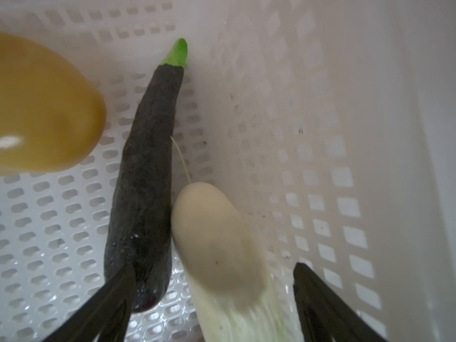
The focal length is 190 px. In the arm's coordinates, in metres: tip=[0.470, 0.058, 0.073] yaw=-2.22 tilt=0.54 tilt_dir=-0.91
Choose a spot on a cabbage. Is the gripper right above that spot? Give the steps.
Cabbage: at (215, 242)
Going straight down, the gripper lands at: (211, 269)
Error right in the picture ≈ 0.002 m
Error up in the picture ≈ 0.013 m
Picture right, in the arm's axes = (cos(yaw), sin(yaw)) = (cos(-2.22), sin(-2.22)) = (-0.605, -0.797)
Picture up, in the arm's axes = (-sin(yaw), cos(yaw)) = (0.797, -0.605)
Move = error right × picture right + error up × picture up = 0.002 × (-0.605, -0.797) + 0.013 × (0.797, -0.605) = (0.009, -0.009) m
Target = tip + move = (0.470, 0.058) + (0.009, -0.009) = (0.479, 0.049) m
Length of the move = √(0.009² + (-0.009)²) = 0.013 m
Lined up (within 0.02 m)? 0.013 < 0.02, so yes
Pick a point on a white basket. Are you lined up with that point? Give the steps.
White basket: at (319, 148)
Going straight down, the gripper lands at: (211, 269)
Error right in the picture ≈ 0.044 m
Error up in the picture ≈ 0.057 m
Picture right, in the arm's axes = (cos(yaw), sin(yaw)) = (cos(-2.22), sin(-2.22)) = (-0.605, -0.797)
Picture up, in the arm's axes = (-sin(yaw), cos(yaw)) = (0.797, -0.605)
Move = error right × picture right + error up × picture up = 0.044 × (-0.605, -0.797) + 0.057 × (0.797, -0.605) = (0.019, -0.070) m
Target = tip + move = (0.470, 0.058) + (0.019, -0.070) = (0.489, -0.012) m
Length of the move = √(0.019² + (-0.070)²) = 0.073 m
Lined up (within 0.02 m)? 0.073 ≥ 0.02, so no
